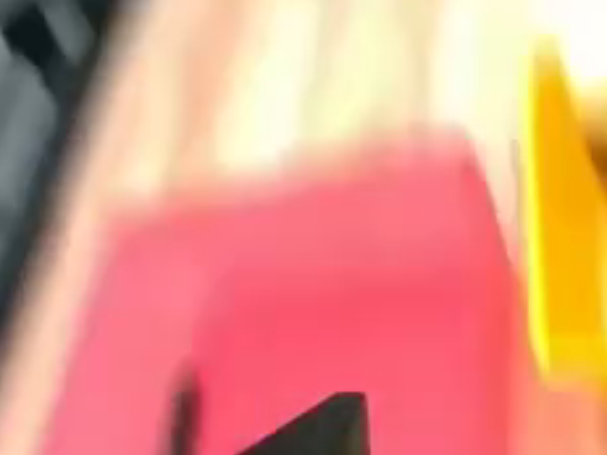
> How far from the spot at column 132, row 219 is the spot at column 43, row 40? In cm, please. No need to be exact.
Just about 32 cm.
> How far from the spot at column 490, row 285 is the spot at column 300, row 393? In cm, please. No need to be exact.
Just about 10 cm.
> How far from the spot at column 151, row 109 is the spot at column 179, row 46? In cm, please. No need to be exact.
Just about 6 cm.
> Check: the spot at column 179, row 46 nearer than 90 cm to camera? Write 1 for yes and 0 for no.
1
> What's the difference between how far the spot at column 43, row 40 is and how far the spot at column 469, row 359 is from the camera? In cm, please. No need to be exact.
Something like 33 cm.
